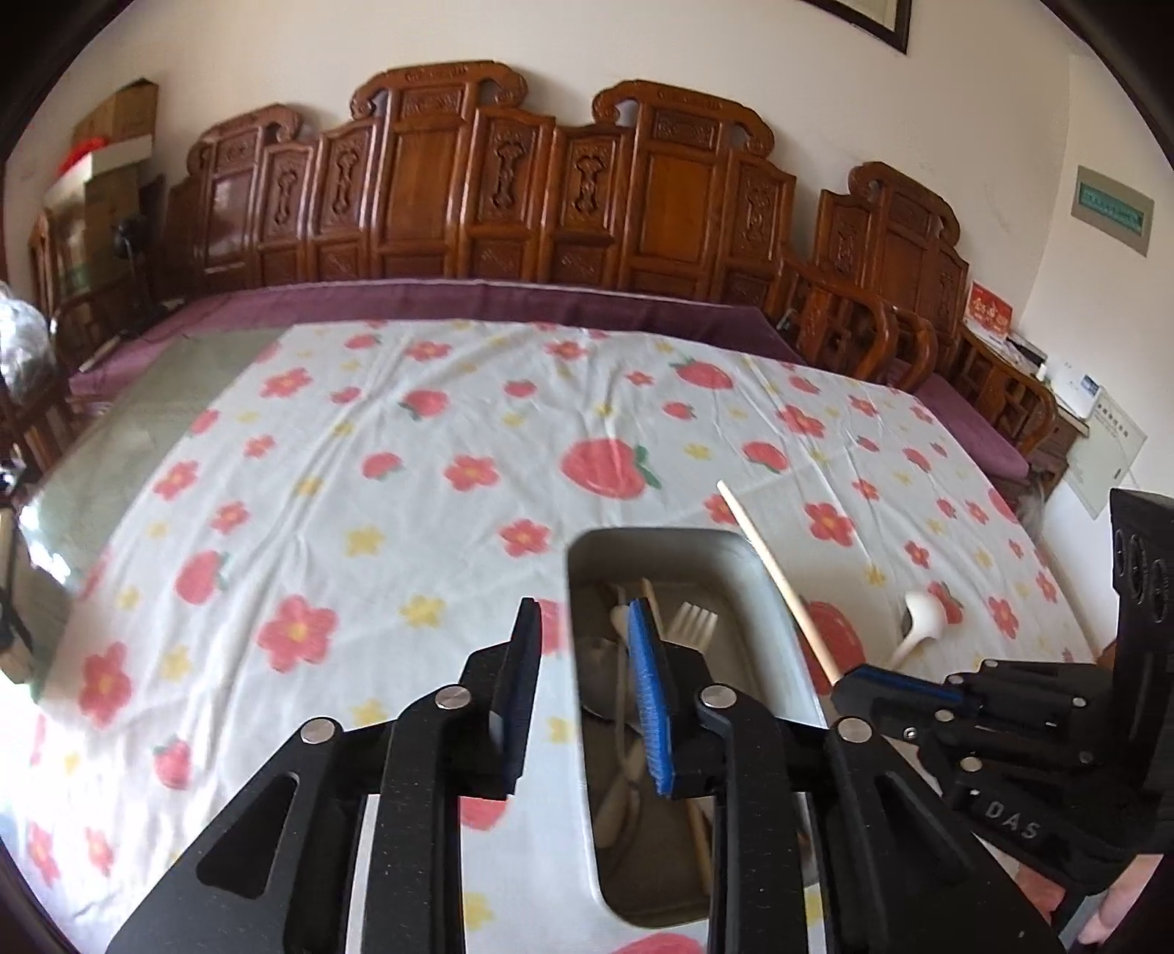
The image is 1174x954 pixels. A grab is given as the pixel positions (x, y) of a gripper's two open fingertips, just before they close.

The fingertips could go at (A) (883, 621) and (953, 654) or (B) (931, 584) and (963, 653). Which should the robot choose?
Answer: A

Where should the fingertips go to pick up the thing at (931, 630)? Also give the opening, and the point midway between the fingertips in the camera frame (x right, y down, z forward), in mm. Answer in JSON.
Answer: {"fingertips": [[892, 619], [946, 648]], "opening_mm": 64, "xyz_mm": [271, 109, 281]}

